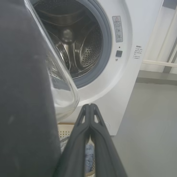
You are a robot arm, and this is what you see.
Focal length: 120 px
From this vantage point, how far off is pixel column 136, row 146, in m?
0.631 m
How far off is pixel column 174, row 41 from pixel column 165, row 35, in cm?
15.3 cm
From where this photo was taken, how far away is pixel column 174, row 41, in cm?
130.2 cm
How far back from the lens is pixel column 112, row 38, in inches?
15.8 in
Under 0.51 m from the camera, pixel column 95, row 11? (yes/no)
yes
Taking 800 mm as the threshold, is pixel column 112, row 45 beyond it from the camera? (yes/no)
no
